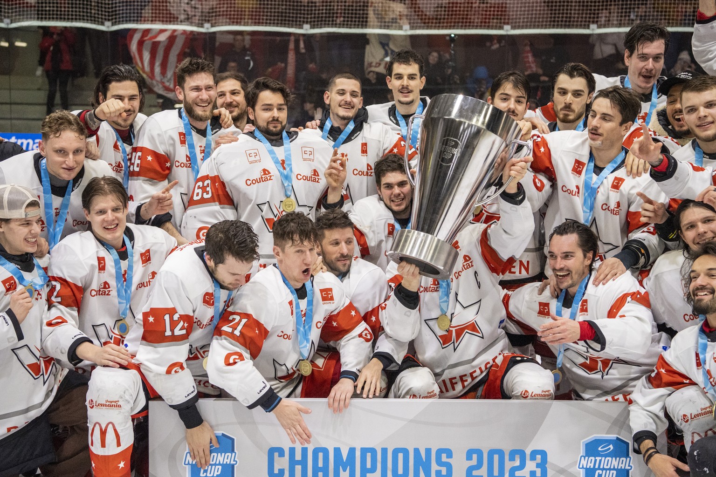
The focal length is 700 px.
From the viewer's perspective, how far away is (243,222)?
3533mm

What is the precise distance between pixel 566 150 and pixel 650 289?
3.11 ft

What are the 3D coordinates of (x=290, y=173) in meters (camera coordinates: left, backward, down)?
(0.43, -4.41, -0.41)

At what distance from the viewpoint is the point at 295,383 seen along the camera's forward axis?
381 cm

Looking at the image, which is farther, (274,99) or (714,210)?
(274,99)

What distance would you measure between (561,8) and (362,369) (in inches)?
252

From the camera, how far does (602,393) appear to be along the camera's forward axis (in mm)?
3850

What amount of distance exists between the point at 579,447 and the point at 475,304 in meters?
0.95

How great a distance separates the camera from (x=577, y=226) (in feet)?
12.4

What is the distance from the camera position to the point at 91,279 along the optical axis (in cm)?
389

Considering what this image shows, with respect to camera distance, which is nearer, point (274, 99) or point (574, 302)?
point (574, 302)

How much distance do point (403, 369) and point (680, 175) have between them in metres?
1.82

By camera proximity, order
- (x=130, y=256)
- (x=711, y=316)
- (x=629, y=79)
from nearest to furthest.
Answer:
(x=711, y=316) → (x=130, y=256) → (x=629, y=79)

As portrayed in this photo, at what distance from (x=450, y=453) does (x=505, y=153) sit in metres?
1.52

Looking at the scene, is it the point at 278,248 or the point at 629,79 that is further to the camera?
the point at 629,79

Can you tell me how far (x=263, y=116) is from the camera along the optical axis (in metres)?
4.48

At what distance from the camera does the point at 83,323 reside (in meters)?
3.94

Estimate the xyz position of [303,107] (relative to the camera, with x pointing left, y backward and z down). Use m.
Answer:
(0.68, -8.68, -1.63)

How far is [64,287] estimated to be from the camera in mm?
3793

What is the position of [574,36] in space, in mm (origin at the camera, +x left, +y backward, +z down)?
(-2590, -8344, -2422)

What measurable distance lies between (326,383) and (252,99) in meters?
1.93

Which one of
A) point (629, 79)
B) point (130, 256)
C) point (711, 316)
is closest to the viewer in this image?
point (711, 316)

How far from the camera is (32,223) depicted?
12.0ft
